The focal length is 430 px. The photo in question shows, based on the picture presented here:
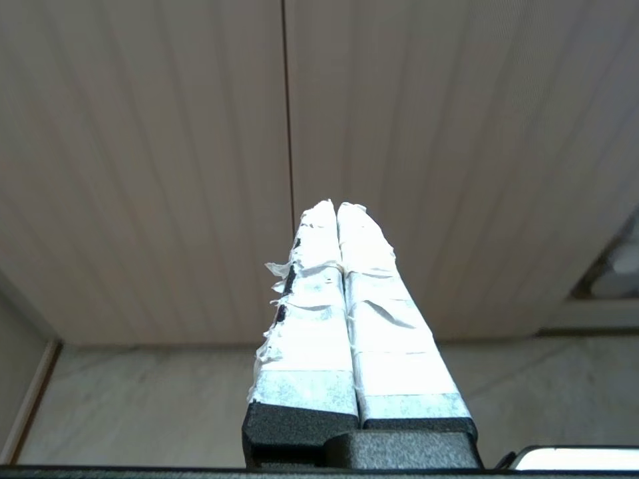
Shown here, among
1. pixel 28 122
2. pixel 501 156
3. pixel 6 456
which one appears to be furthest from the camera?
pixel 6 456

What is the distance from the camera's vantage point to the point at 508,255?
58.9 centimetres

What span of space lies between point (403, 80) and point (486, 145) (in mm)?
122

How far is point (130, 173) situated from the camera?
456 millimetres

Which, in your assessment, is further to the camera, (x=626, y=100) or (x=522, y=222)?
(x=522, y=222)

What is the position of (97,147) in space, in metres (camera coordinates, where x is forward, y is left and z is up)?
(0.429, 0.225, 0.093)

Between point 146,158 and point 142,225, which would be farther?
point 142,225

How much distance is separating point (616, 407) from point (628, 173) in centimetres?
47.3

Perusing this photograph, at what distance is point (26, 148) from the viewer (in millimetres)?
426

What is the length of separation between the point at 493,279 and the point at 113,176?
1.694 feet

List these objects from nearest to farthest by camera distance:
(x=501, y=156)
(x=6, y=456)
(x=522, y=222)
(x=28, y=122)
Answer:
1. (x=28, y=122)
2. (x=501, y=156)
3. (x=522, y=222)
4. (x=6, y=456)

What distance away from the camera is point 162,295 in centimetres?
62.8

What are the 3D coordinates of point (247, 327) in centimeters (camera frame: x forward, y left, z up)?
(70.8, 11.8, -14.6)

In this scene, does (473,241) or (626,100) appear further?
(473,241)

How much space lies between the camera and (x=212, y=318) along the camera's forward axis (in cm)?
68.1

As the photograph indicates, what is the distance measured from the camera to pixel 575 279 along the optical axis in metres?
0.639

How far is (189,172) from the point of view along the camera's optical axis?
0.459m

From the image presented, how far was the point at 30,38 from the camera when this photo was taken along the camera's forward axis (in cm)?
34.8

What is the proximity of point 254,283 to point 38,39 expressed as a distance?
1.245 ft

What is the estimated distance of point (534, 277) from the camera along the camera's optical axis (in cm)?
63.1

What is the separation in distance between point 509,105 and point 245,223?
0.307m

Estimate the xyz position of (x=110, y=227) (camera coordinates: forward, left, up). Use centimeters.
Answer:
(51.7, 25.5, 1.4)

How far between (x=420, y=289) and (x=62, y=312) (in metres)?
0.551
